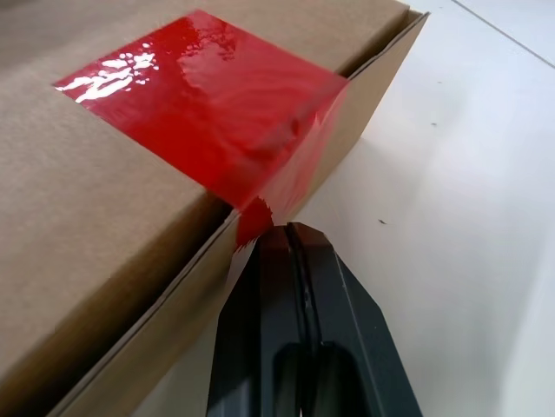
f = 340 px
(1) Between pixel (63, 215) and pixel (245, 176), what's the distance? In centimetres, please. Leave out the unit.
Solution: 3.3
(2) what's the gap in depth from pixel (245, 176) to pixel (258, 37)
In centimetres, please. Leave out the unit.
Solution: 2.3
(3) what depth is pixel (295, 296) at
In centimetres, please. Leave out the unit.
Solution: 6.4
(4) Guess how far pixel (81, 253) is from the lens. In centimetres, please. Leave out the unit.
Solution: 5.6
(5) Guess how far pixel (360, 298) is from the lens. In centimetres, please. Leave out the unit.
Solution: 6.5
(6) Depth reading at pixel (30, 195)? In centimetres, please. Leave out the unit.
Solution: 6.2
